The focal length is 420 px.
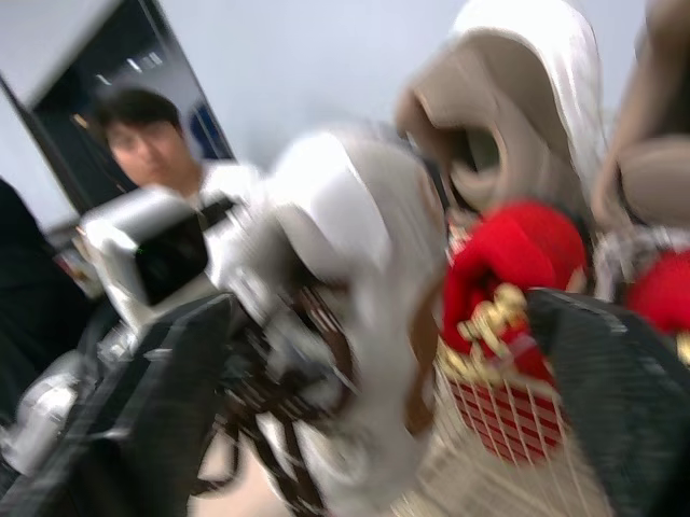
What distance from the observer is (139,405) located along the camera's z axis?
0.203 feet

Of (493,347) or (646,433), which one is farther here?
(493,347)

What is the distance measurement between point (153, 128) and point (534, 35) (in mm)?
853

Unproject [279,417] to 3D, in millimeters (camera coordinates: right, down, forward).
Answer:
(-22, 52, 142)

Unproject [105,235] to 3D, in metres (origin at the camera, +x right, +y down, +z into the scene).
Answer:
(-0.103, -0.012, 0.179)

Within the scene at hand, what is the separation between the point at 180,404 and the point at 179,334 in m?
0.012

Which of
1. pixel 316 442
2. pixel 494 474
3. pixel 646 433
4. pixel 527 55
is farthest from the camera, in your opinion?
pixel 494 474

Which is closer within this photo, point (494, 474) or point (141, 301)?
point (141, 301)

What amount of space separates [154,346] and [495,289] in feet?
0.538

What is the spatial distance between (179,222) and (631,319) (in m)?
0.183

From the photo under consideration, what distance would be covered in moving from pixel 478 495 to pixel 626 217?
0.714 ft

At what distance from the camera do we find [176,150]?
90.3 centimetres

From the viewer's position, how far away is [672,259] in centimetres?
15.2

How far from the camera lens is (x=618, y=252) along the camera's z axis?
180mm

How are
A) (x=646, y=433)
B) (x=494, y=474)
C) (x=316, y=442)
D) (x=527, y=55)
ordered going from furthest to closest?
(x=494, y=474), (x=527, y=55), (x=316, y=442), (x=646, y=433)

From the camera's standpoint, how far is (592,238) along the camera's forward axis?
7.48 inches

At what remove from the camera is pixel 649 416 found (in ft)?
0.207

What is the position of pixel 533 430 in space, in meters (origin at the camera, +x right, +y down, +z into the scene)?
(0.100, 0.088, 0.221)

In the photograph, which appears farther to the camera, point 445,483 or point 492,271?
point 445,483

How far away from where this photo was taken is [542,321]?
96mm

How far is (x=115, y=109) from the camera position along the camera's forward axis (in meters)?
0.864

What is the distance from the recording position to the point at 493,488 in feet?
0.957

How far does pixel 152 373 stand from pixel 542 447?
0.228 m
